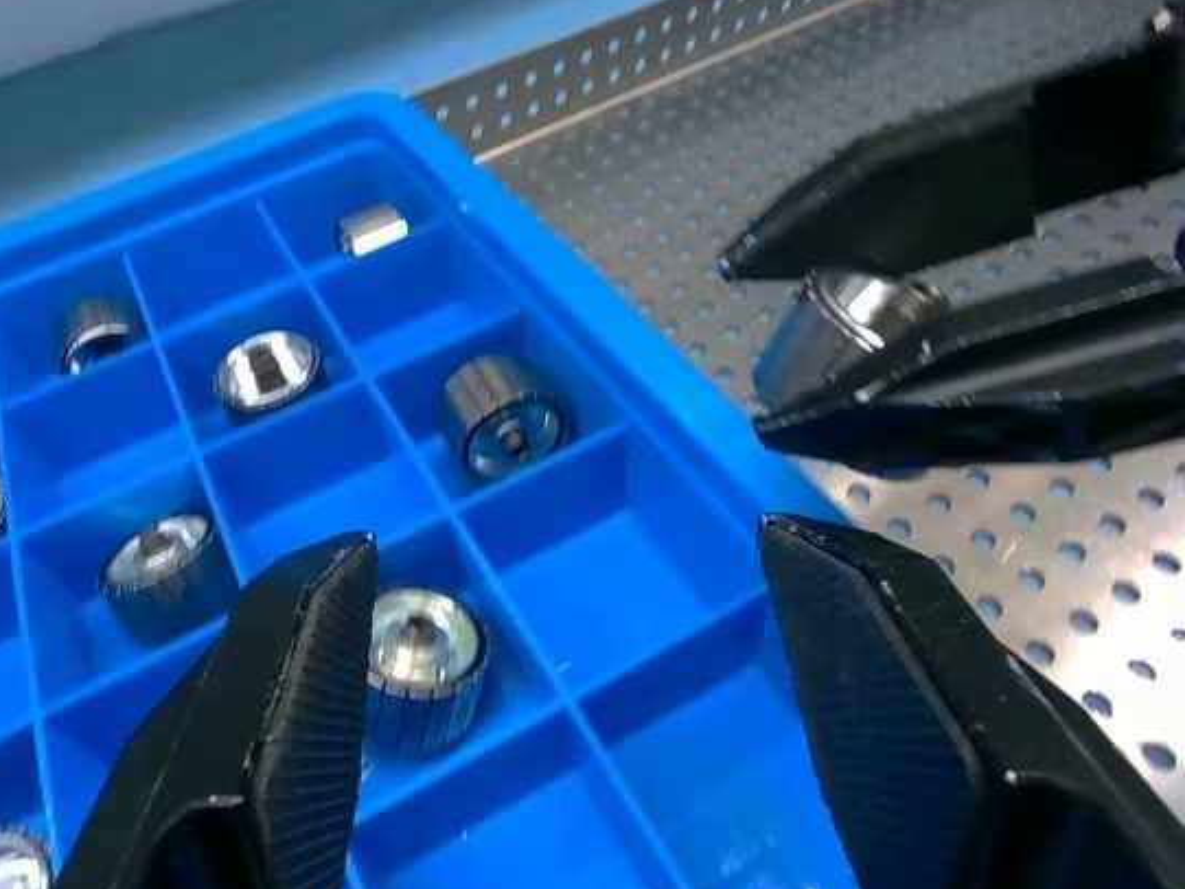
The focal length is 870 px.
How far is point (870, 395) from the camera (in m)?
0.117
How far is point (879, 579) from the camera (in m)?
0.078
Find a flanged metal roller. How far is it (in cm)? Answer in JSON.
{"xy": [428, 657], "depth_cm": 19.2}
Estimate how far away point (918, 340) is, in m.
0.116
